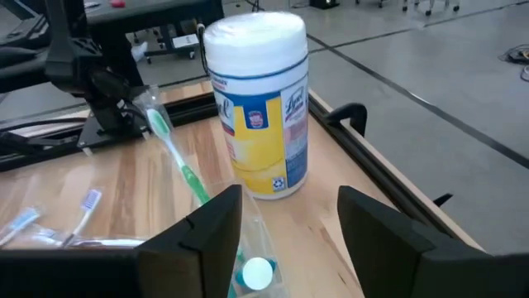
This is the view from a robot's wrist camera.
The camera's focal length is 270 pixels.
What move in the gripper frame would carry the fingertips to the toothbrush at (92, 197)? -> 25.6 cm left, 14.2 cm down and 23.7 cm forward
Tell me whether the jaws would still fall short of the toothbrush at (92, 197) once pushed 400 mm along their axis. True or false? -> false
